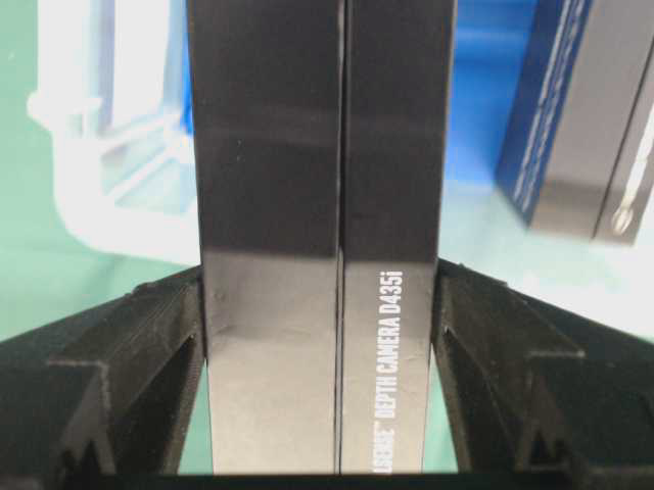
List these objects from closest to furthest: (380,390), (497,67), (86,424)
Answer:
1. (86,424)
2. (380,390)
3. (497,67)

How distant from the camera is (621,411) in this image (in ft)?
0.262

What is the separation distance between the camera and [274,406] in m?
0.147

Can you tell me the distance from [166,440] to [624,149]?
25.5cm

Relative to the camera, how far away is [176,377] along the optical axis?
13.2 cm

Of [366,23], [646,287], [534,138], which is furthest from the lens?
[646,287]

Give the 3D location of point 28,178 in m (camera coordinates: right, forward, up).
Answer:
(-0.193, 0.434, 0.050)

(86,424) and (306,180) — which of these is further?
(306,180)

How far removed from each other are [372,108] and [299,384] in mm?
61

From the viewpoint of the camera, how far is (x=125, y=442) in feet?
0.381

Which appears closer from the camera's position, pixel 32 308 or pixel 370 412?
pixel 370 412

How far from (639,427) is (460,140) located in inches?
13.01

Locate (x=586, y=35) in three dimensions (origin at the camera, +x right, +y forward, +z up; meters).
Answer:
(0.113, 0.285, 0.094)

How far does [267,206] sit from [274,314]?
0.023m

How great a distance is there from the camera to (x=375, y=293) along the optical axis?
0.438ft

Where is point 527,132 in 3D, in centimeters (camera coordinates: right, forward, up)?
(10.5, 34.1, 6.3)

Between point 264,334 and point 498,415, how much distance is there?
4.9cm

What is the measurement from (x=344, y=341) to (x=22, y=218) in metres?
0.374

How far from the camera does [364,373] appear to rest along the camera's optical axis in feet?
0.465

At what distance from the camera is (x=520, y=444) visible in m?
0.103

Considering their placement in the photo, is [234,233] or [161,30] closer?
[234,233]

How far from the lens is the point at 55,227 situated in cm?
45.2

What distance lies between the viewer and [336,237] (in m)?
0.129
